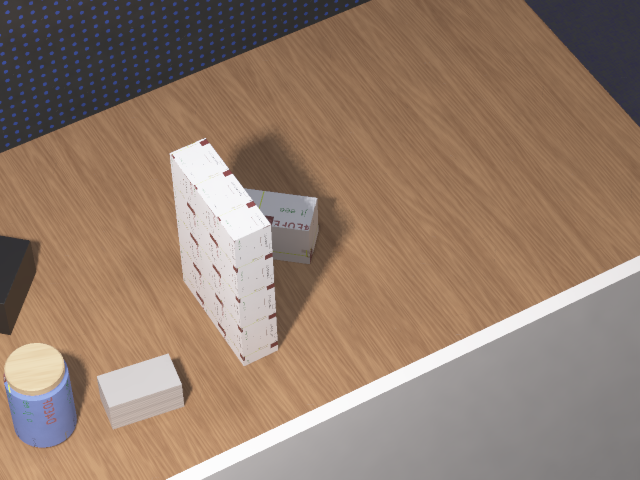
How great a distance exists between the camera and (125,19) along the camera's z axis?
136.45 inches

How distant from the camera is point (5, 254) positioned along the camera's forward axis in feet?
10.25

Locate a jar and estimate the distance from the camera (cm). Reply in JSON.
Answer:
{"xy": [39, 395], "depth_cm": 290.4}

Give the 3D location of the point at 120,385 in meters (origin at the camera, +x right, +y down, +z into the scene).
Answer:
(-0.274, 0.200, 2.995)

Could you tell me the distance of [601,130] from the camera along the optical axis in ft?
11.00

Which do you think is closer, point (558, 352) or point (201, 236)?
point (558, 352)

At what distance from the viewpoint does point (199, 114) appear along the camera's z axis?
11.131ft

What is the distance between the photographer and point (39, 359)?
9.592 feet

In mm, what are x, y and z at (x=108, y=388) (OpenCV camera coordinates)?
(-291, 204, 2992)

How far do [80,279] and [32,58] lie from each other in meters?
0.43

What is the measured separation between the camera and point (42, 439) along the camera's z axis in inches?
117.05

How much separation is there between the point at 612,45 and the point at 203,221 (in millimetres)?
1961

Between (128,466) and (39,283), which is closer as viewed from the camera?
(128,466)

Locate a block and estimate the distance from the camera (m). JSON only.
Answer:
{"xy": [140, 391], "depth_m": 2.988}

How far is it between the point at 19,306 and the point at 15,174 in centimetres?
26.8

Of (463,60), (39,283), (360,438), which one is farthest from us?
(463,60)

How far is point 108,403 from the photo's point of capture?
2.98 m

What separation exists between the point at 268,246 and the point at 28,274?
43.2cm

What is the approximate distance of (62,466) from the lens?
9.758 feet
